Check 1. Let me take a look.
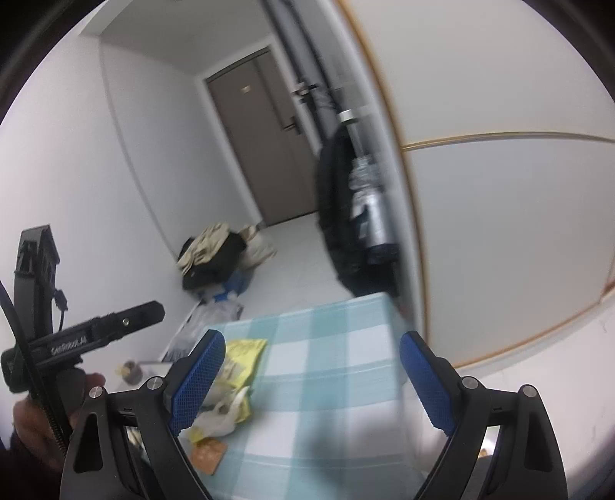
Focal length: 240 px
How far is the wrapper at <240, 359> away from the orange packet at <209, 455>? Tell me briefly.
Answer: Estimated: 0.184 meters.
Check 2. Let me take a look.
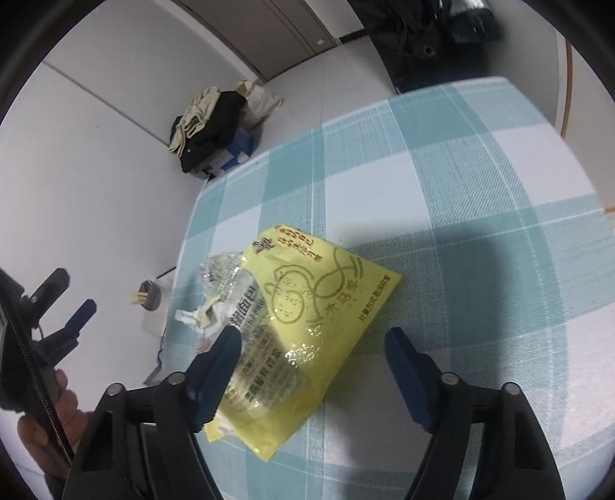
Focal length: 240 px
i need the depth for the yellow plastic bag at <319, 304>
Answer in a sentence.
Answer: The yellow plastic bag at <319, 304> sits about 0.124 meters away.
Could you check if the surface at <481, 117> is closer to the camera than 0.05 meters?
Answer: Nope
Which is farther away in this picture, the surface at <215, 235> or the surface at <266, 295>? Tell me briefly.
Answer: The surface at <215, 235>, by depth.
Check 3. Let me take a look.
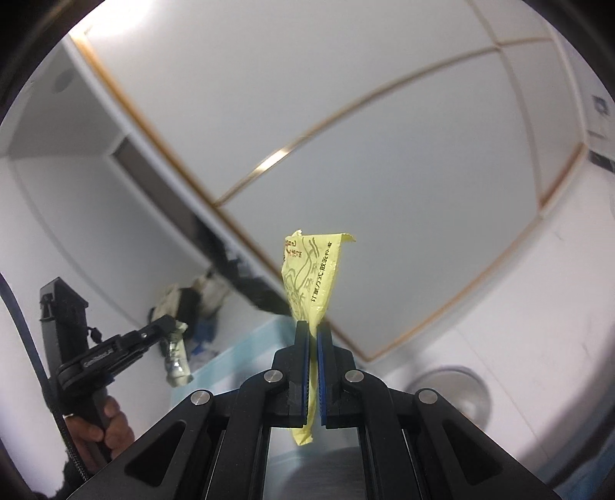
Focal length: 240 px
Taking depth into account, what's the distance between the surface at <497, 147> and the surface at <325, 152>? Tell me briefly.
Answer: 0.431 meters
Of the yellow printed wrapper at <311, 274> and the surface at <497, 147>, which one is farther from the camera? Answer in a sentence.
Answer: The surface at <497, 147> is further.
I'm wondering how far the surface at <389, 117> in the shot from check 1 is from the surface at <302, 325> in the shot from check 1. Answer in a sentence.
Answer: My estimate is 0.381 meters.
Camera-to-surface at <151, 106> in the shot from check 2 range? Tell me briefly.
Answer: About 0.890 meters from the camera.
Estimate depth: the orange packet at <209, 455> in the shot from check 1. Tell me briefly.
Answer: Looks like 0.245 meters.
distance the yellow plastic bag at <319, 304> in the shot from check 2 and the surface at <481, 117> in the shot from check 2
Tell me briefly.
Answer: roughly 0.190 meters
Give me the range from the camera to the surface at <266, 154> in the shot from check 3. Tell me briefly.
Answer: Looks like 0.328 meters.
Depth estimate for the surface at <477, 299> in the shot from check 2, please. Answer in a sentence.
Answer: I'd say 0.102 meters.
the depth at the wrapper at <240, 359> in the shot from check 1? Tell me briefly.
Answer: Looks like 0.383 meters.
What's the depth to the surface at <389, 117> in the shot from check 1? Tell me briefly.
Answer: Roughly 0.256 meters.
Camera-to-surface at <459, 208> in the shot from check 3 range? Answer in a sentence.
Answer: That's 0.440 meters.
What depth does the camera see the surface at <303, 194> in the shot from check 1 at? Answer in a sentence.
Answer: I'd estimate 2.533 meters.
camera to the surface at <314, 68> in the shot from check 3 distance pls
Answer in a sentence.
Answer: The surface at <314, 68> in the shot from check 3 sits about 0.268 meters away.
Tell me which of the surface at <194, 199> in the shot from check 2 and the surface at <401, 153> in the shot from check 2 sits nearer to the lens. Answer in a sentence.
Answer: The surface at <401, 153> in the shot from check 2 is in front.
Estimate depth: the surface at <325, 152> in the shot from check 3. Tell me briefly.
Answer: About 0.343 meters from the camera.
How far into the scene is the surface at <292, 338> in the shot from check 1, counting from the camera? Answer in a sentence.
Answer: It's about 0.423 meters away.
